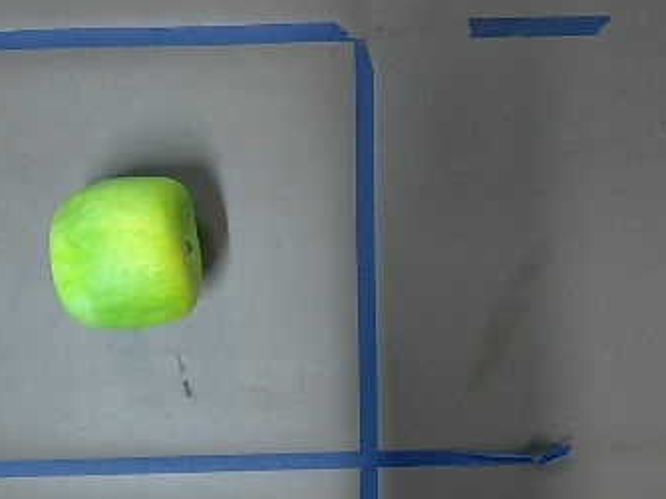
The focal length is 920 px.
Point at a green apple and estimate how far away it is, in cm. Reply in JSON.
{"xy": [124, 233], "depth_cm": 43.5}
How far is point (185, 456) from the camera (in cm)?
52.3
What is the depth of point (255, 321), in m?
0.511
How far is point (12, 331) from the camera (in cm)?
51.2
